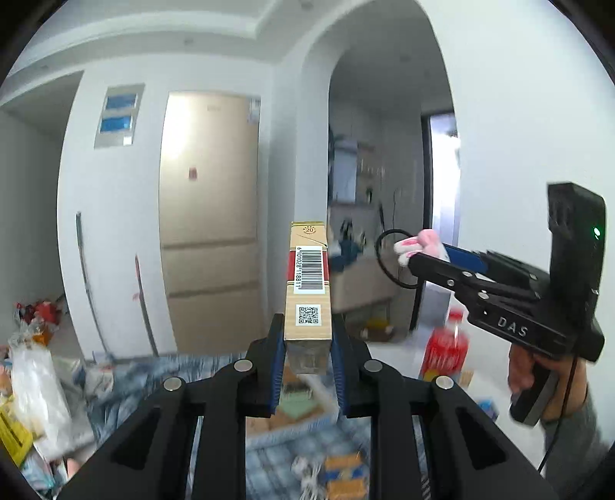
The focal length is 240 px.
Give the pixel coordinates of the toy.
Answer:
(416,245)

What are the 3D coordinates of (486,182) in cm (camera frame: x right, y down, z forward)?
(46.9, -20.2, 46.5)

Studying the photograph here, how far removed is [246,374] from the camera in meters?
0.072

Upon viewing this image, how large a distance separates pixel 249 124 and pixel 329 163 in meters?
0.986

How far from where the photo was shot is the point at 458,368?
36.0cm

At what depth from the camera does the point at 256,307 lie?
130.9 cm

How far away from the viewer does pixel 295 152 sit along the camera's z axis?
1350 mm

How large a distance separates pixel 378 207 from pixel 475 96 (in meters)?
1.906

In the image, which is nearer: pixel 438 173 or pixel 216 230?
pixel 216 230

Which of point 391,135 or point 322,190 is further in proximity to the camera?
point 391,135

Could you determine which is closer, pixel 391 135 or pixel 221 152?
pixel 221 152

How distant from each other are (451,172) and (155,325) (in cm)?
340.5

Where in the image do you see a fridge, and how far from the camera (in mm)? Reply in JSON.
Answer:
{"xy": [208, 215], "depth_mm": 1088}

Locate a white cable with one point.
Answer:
(307, 472)

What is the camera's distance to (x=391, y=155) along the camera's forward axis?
2.127 m

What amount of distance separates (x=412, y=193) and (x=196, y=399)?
2286 mm

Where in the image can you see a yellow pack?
(341, 472)

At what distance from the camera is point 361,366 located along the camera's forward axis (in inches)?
3.02

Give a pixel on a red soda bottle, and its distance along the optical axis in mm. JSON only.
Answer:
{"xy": [443, 350], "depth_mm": 373}

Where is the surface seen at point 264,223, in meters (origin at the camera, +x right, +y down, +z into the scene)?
(-0.336, -0.278, 1.798)

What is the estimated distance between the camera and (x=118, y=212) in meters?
1.203

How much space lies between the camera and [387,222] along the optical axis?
226.6 centimetres
